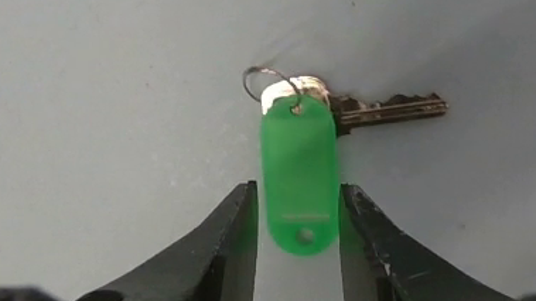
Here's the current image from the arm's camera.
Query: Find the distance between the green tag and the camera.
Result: ~0.157 m
